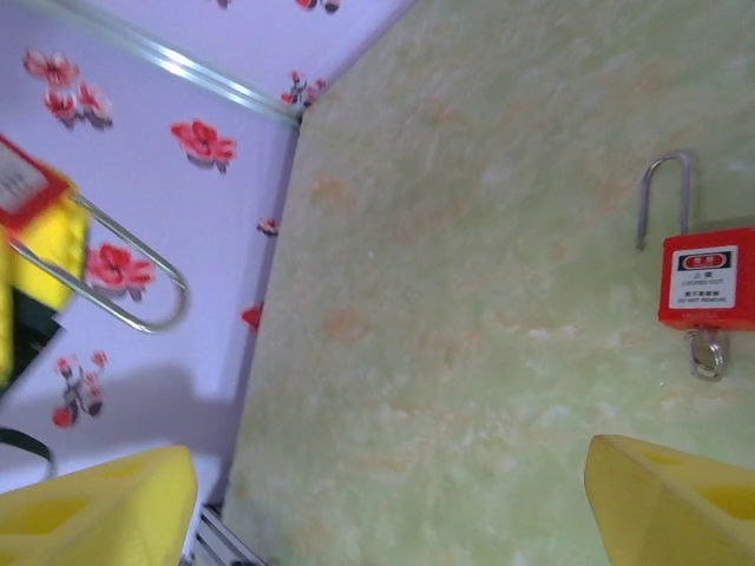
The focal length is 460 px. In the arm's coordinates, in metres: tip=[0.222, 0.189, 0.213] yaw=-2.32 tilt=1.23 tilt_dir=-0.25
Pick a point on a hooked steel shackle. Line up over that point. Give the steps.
Hooked steel shackle: at (680, 156)
Where the gripper would land: right of the picture
Gap right in the picture ≈ 0.028 m, after correcting for the viewing angle (in raw pixels, the point is left of the landing spot)
Gap up in the picture ≈ 0.177 m
Picture right, in the arm's axes = (cos(yaw), sin(yaw)) = (cos(-2.32), sin(-2.32)) = (-0.681, -0.732)
Picture up, in the arm's axes = (-sin(yaw), cos(yaw)) = (0.732, -0.681)
Move = gap right · picture right + gap up · picture up = 0.028 · (-0.681, -0.732) + 0.177 · (0.732, -0.681) = (0.110, -0.141) m
Goal = tip + move = (0.222, 0.189) + (0.110, -0.141) = (0.332, 0.048) m
Length of the move = √(0.110² + (-0.141)²) = 0.179 m
Lined up before the move (within 0.02 m)? 0.179 ≥ 0.02, so no
